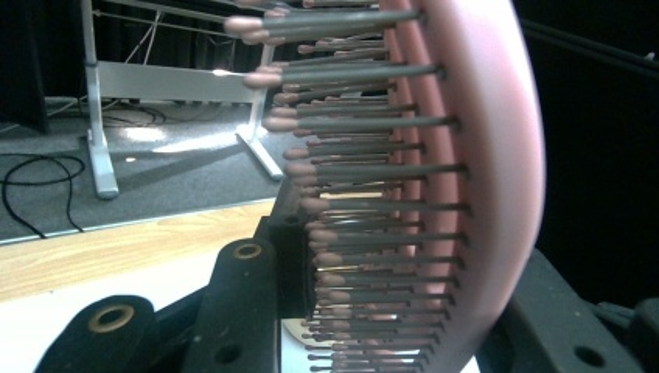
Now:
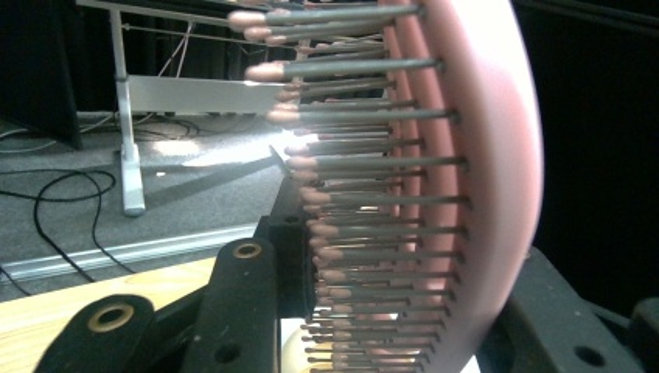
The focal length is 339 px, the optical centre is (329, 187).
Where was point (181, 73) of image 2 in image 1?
[148, 61]
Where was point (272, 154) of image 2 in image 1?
[239, 142]
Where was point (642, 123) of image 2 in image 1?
[549, 115]
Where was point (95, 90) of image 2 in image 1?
[59, 75]
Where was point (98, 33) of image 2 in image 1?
[59, 16]
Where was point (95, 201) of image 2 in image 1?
[66, 184]
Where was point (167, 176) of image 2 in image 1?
[136, 161]
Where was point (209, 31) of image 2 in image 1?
[176, 21]
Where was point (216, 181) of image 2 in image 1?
[186, 166]
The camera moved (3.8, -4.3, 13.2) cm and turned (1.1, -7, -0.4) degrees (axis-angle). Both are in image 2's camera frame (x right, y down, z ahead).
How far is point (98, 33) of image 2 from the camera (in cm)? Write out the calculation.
Match in image 1: (59, 16)
Lens distortion: small
Without the rotation = (59, 16) rotated by (-1.1, 7, 0.4) degrees = (124, 36)
Shift in x = 124 - 98 = 26 px
Pixels from centre = 124 - 329 = -205 px
Depth = (focal length × move right - pixels from centre × move ahead) / shift = (339 × 3.8 - (-205) × 13.2) / 26 = (1288.2 - (-2706)) / 26 = 3994.2 / 26 = 153.6 cm
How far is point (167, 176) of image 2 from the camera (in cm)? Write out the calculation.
Match in image 1: (136, 161)
Lens distortion: small
Without the rotation = (136, 161) rotated by (-1.1, 7, 0.4) degrees = (188, 168)
Shift in x = 188 - 167 = 21 px
Pixels from centre = 188 - 329 = -141 px
Depth = (focal length × move right - pixels from centre × move ahead) / shift = (339 × 3.8 - (-141) × 13.2) / 21 = (1288.2 - (-1861.2)) / 21 = 3149.4 / 21 = 150.0 cm
